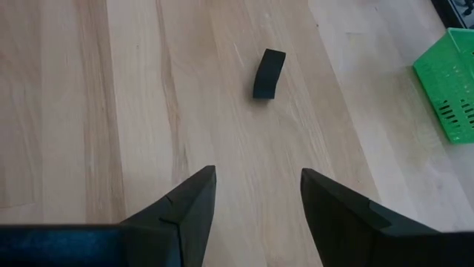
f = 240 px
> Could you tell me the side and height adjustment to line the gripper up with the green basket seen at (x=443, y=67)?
Right 9.9 inches, up 1.2 inches
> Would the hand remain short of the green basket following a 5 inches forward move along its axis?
Yes
